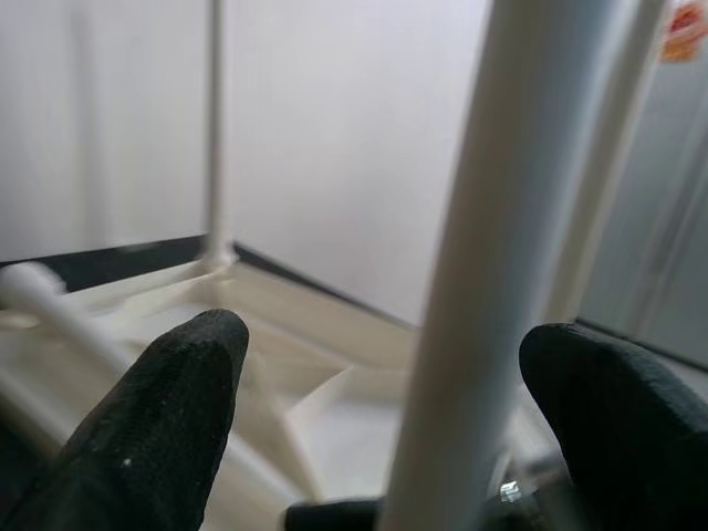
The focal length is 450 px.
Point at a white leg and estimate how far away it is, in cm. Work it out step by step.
Position in the image: (498, 242)
Endpoints: (441, 244), (551, 278)
Size in pixels = √((551 − 441)² + (278 − 244)²) = 115 px
True size ≈ 2.5 cm
Depth = focal length × true size ÷ size in pixels = 450 × 2.5 ÷ 115 = 9.8 cm
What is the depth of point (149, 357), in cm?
7.3
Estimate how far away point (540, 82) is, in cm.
8.3
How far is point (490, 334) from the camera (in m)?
0.094
